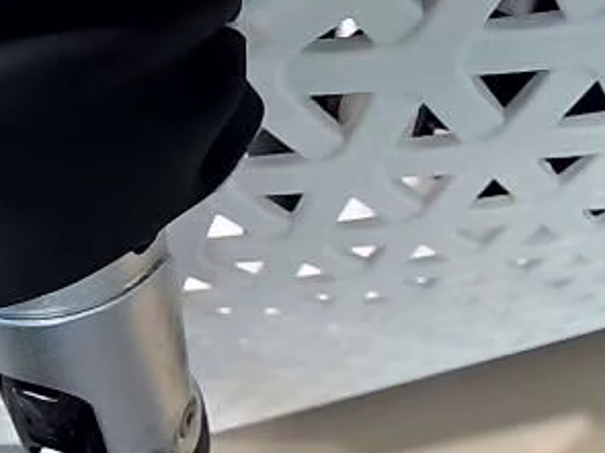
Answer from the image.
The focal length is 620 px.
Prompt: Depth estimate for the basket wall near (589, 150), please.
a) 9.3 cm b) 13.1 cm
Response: a) 9.3 cm

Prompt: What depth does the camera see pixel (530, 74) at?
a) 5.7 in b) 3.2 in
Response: b) 3.2 in

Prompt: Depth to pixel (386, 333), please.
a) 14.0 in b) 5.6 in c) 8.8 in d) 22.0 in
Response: b) 5.6 in

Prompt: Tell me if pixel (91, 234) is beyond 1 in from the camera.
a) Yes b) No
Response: a) Yes

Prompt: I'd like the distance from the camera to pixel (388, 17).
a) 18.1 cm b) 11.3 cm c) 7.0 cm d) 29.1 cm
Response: c) 7.0 cm

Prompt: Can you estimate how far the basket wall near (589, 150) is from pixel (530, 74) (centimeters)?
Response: 2.1 cm

